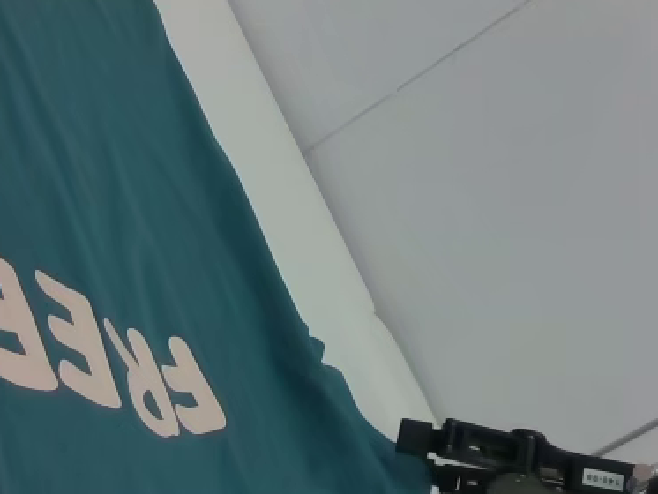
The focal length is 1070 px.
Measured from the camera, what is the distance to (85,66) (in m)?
0.572

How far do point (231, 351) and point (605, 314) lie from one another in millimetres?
449

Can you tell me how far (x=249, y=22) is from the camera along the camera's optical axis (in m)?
1.108

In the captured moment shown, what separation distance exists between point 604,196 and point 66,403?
64.9 centimetres

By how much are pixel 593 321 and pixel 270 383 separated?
417 millimetres

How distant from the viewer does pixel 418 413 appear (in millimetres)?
859

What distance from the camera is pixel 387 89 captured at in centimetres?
102.4

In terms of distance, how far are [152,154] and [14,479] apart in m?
0.313

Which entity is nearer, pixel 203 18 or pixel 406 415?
pixel 406 415

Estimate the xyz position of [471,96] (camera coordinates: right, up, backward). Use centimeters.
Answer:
(12.8, 13.6, -98.9)

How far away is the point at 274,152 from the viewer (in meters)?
0.915

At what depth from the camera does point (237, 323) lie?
1.826ft

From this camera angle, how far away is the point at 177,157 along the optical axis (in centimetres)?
63.2

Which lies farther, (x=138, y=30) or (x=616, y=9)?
(x=616, y=9)

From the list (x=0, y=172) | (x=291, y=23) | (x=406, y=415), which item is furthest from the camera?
(x=291, y=23)

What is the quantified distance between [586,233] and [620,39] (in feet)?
0.567

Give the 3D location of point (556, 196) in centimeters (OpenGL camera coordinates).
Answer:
(19.3, 4.2, -93.0)

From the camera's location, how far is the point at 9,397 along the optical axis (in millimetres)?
327

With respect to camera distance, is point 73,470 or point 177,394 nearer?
point 73,470

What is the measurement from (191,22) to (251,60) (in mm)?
165

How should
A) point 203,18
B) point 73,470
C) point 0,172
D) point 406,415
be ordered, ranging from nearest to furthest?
1. point 73,470
2. point 0,172
3. point 406,415
4. point 203,18

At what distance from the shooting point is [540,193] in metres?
0.937

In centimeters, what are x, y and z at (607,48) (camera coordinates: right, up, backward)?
(23.7, 16.9, -95.0)
